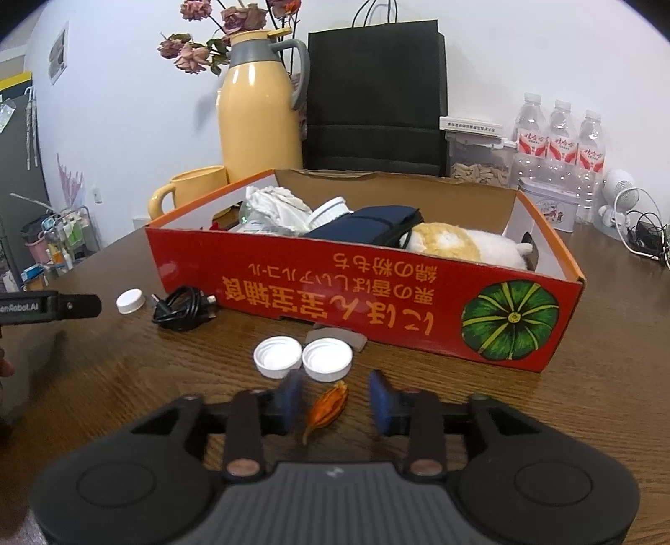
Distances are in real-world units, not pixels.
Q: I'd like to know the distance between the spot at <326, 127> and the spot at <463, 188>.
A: That's roughly 31.9 cm.
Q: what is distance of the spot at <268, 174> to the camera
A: About 39.3 cm.
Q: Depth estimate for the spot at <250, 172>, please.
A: Depth: 46.0 cm.
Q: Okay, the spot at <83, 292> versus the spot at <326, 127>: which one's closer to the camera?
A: The spot at <83, 292>, it seems.
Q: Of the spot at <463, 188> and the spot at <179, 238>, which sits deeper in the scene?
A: The spot at <463, 188> lies farther out.
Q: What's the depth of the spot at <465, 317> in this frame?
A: The camera is 17.0 cm from the spot at <465, 317>.
